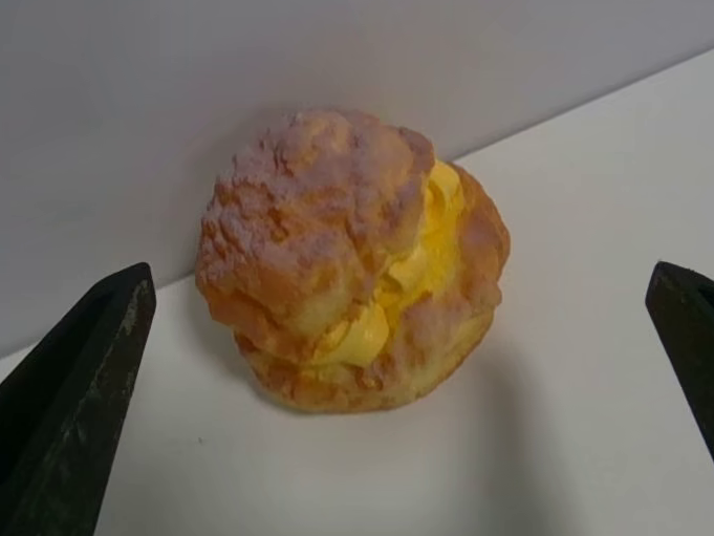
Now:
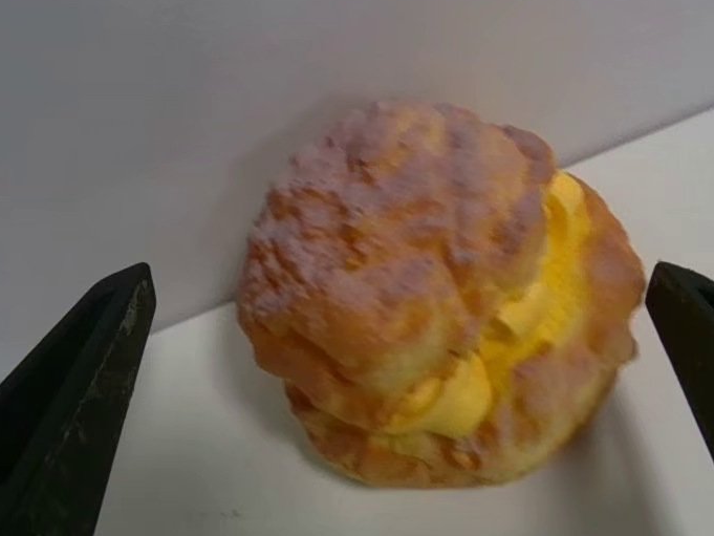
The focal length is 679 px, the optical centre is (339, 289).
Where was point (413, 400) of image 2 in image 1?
[329, 338]
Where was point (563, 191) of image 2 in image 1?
[442, 177]
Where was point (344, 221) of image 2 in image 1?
[271, 205]
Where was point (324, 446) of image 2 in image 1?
[267, 380]
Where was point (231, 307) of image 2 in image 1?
[191, 277]
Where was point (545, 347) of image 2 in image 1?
[427, 295]
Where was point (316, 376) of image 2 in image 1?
[256, 323]
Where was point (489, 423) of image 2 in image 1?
[387, 353]
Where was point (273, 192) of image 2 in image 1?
[219, 184]
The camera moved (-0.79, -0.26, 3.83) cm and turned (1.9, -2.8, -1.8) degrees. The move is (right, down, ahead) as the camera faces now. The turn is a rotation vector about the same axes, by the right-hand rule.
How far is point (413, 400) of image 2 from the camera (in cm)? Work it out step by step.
In image 1: (329, 338)
Lens distortion: small
Corrected for the turn = (329, 338) rotated by (-1.9, 2.8, 1.8) degrees = (360, 361)
Disparity in x = 360 − 413 = -53 px
Pixels from centre = 360 − 339 = 21 px
Depth = (focal length × move right − pixels from centre × move ahead) / disparity = (679 × (-0.79) − 21 × 3.83) / (-53) = (-536.41 − 80.43) / (-53) = -616.84 / (-53) = 11.6 cm
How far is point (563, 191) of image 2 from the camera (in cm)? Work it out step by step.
In image 1: (442, 177)
Lens distortion: small
Corrected for the turn = (442, 177) rotated by (-1.9, 2.8, 1.8) degrees = (479, 203)
Disparity in x = 479 − 563 = -84 px
Pixels from centre = 479 − 339 = 140 px
Depth = (focal length × move right − pixels from centre × move ahead) / disparity = (679 × (-0.79) − 140 × 3.83) / (-84) = (-536.41 − 536.2) / (-84) = -1072.61 / (-84) = 12.8 cm
